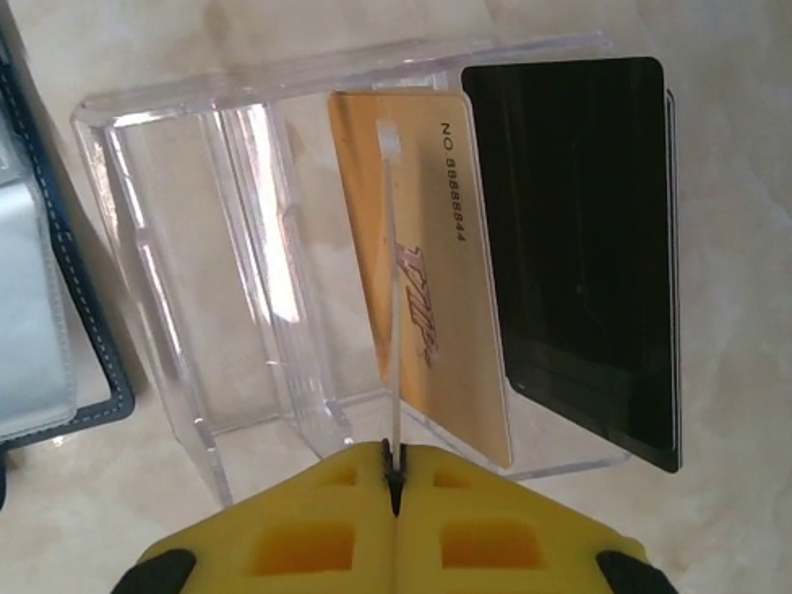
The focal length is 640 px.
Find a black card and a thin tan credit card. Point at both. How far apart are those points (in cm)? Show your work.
Black card: at (568, 352), depth ≈ 14.4 cm
Thin tan credit card: at (453, 378), depth ≈ 14.5 cm
Gap across the image ≈ 2.7 cm
Depth gap = 14.5 − 14.4 = 0.1 cm
Distance = √(gap across the image² + depth gap²) = √(2.7² + 0.1²) = 2.7 cm
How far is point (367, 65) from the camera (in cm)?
17.7
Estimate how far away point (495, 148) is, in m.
0.141
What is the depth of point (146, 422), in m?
0.194
